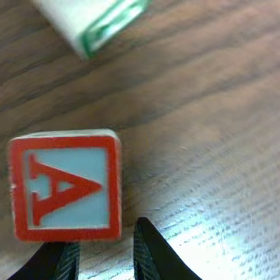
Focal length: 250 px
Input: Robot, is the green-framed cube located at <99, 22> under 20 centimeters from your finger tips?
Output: Yep.
